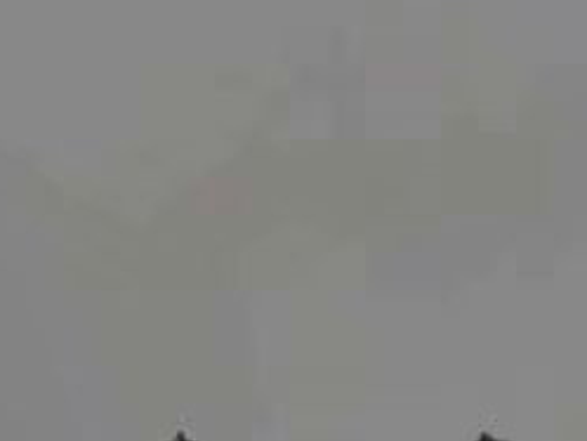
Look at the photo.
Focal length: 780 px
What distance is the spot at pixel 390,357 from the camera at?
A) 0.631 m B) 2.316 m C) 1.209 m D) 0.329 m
A
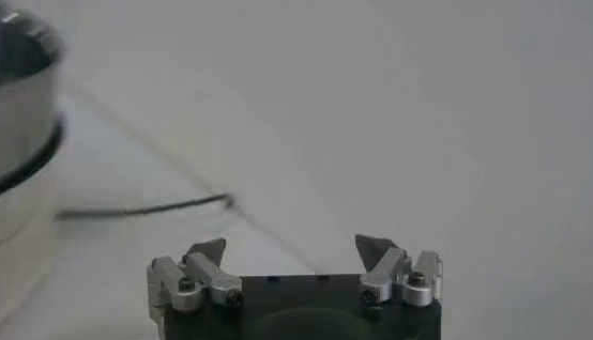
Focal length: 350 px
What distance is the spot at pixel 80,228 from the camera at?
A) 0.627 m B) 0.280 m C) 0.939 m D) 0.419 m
D
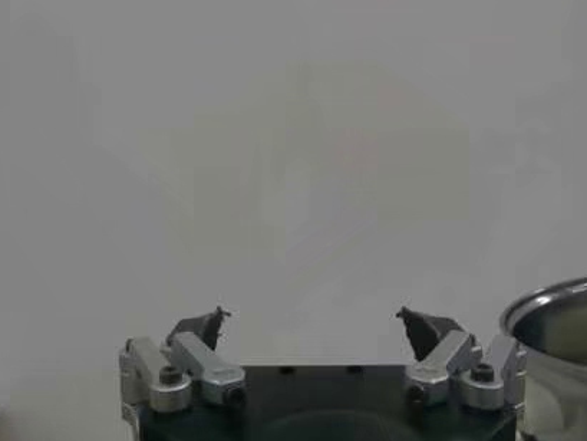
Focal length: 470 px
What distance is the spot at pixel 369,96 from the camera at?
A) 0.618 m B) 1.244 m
A
